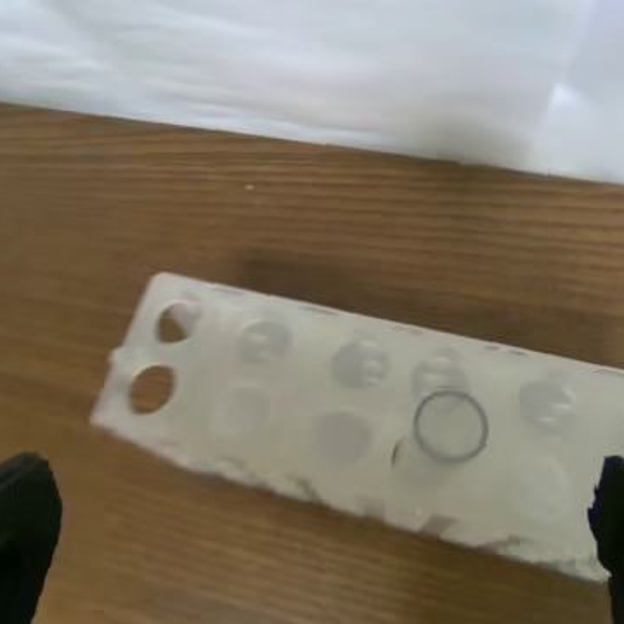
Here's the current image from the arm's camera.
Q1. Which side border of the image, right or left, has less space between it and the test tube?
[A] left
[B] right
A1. [B]

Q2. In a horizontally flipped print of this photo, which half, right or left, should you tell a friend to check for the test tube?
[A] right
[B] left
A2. [B]

